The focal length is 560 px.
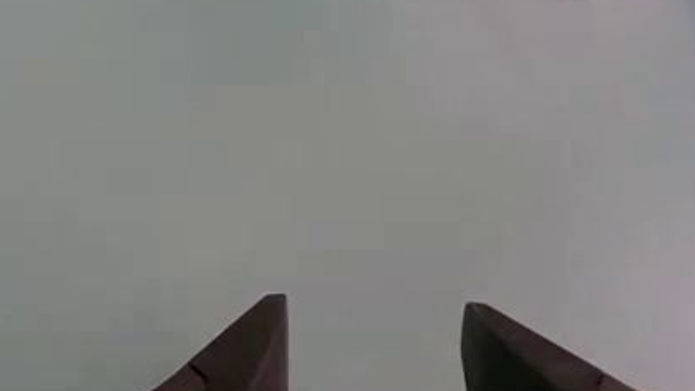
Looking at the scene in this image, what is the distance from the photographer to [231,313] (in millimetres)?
140

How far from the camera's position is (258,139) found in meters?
0.17

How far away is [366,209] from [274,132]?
0.04 metres

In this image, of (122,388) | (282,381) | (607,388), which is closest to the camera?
(607,388)

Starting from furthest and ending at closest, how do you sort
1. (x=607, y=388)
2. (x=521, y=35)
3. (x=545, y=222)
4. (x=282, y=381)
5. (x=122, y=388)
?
(x=521, y=35) > (x=545, y=222) > (x=122, y=388) > (x=282, y=381) > (x=607, y=388)

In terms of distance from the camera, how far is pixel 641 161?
27.8cm

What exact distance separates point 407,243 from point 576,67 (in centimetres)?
15.7

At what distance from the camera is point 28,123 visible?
0.13 m

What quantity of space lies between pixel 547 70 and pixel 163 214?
19.7 cm

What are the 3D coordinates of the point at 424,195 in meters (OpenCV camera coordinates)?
(0.026, 0.000, 0.192)

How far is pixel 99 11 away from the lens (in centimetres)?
15.3

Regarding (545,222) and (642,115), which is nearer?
(545,222)

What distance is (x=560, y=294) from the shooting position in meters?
0.21

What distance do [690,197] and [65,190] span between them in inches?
11.56

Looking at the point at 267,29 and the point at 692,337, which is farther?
the point at 692,337

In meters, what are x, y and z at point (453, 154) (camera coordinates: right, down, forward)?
(0.039, -0.015, 0.207)

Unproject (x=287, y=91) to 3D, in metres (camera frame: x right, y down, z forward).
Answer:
(-0.019, -0.033, 0.177)

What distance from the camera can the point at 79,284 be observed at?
12.4 centimetres

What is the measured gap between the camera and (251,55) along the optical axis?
17.6 cm

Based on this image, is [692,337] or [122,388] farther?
[692,337]

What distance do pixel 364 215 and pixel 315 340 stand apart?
44mm

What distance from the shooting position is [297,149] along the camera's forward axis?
0.561 feet
